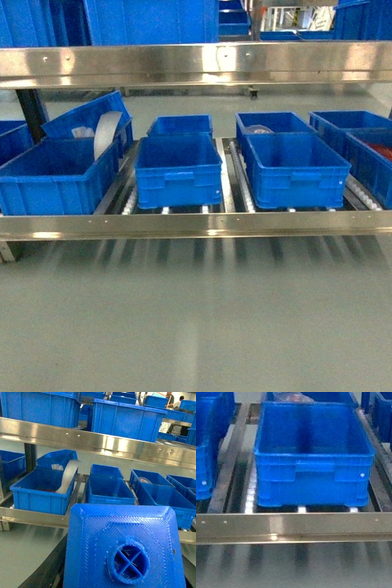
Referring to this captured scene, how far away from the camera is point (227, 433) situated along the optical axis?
5.490 feet

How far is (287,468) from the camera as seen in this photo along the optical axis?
1.03 meters

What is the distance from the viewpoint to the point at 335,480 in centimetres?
105.8

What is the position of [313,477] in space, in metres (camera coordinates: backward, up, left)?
(-1.054, 0.032, -0.055)

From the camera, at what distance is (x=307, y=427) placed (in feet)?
4.64

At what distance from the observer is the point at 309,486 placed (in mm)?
1068

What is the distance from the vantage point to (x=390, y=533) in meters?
1.08

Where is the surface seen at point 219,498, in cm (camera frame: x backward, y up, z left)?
(-109.9, -2.4, 20.5)

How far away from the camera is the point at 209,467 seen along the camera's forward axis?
3.666 ft

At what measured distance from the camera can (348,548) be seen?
1.44 meters

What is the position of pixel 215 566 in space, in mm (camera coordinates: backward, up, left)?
(-1375, -271, 273)

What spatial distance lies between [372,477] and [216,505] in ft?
1.60

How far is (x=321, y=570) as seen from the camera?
4.458 ft
